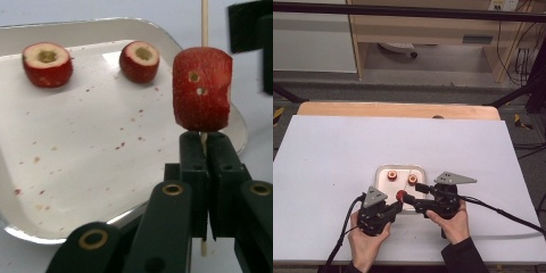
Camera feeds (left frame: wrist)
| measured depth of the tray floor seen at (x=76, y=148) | 15.1 cm. |
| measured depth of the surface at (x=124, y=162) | 15.0 cm. |
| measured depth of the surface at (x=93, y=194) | 13.7 cm. |
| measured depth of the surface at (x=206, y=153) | 8.8 cm. |
